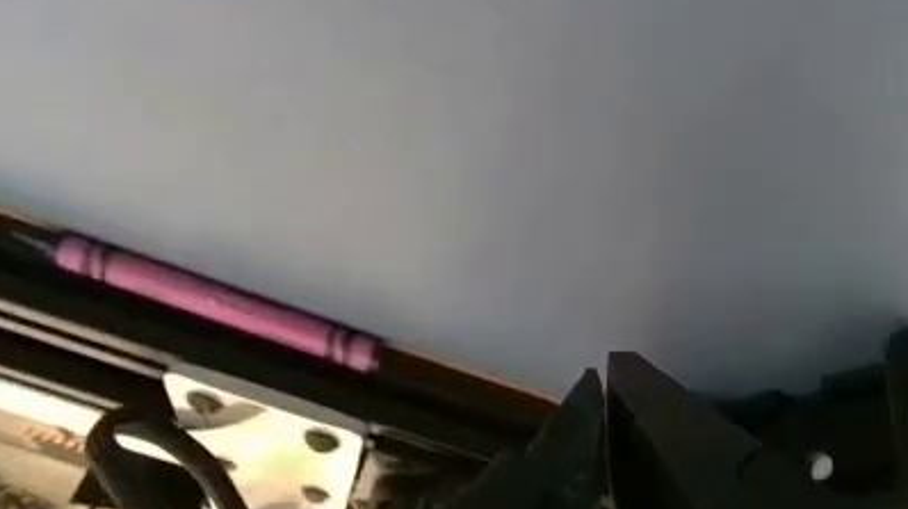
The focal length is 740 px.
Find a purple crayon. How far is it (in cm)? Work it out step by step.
Position in the image: (211, 293)
Edges: (42, 242), (379, 358)
Size in the image = √((379 - 42)² + (358 - 242)²) = 356 px
Actual size ≈ 8.3 cm
Depth = focal length × actual size / size in the image = 740 × 8.3 / 356 = 17.3 cm
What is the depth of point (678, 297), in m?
0.142
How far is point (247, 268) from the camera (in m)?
0.169
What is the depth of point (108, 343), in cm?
17.5
